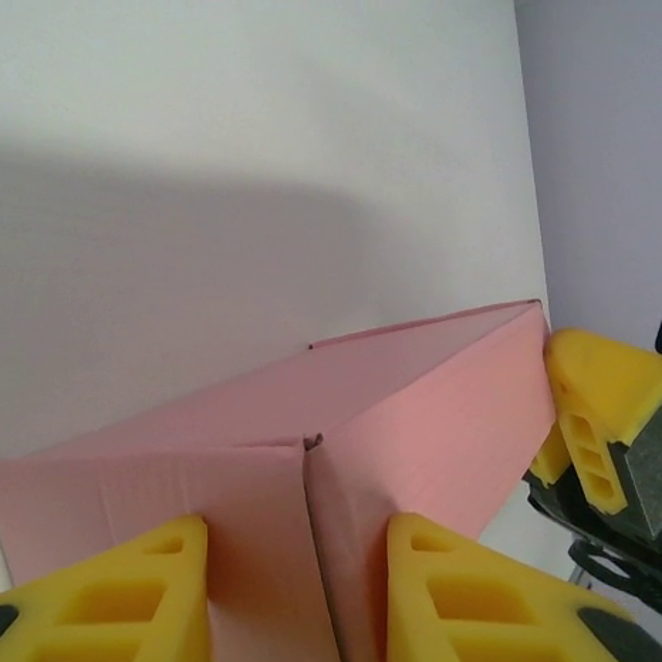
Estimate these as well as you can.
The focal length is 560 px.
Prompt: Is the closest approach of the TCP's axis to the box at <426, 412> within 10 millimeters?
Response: No

